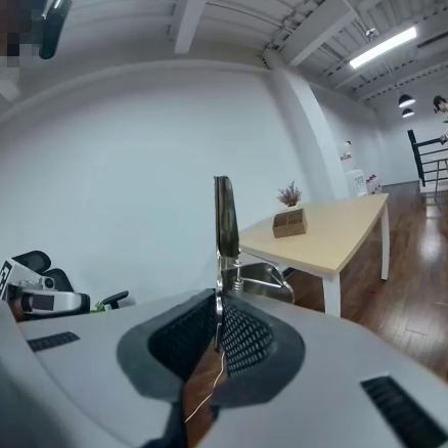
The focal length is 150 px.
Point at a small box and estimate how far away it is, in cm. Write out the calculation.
Position in the image: (288, 222)
Endpoints: (274, 226), (305, 220)
Size in the image = sqrt((305 - 274)^2 + (226 - 220)^2) = 32 px
Actual size: about 18.6 cm
Depth = focal length * actual size / size in the image = 150 * 18.6 / 32 = 87.2 cm
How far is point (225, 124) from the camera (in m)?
1.249
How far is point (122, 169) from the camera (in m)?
0.960
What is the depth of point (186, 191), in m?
1.125
